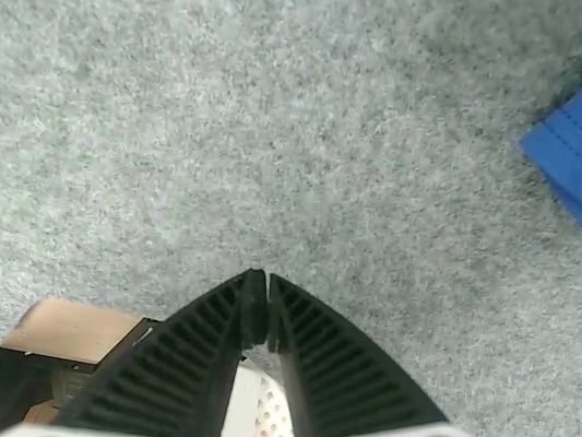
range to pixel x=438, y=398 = 23 centimetres
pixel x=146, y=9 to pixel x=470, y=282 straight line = 17 centimetres
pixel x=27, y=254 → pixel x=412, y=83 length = 18 centimetres
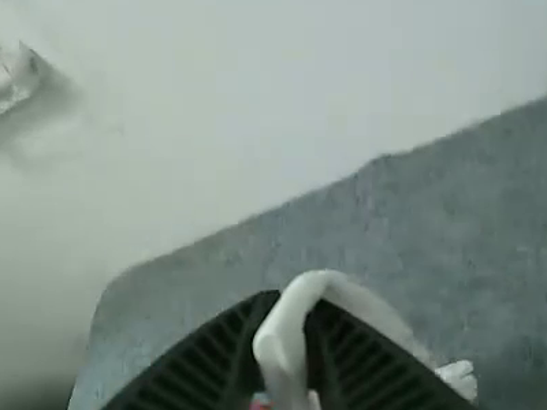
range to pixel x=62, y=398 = 93 centimetres
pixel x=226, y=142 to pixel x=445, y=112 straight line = 21 centimetres
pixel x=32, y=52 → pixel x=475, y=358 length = 43 centimetres
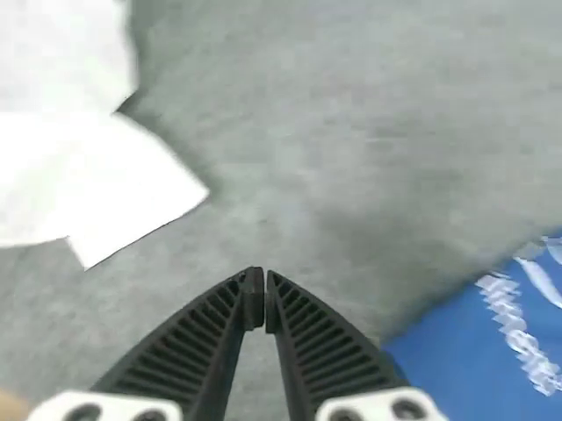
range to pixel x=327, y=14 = 25 centimetres
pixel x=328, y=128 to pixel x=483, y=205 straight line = 12 centimetres
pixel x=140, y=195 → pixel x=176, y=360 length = 15 centimetres
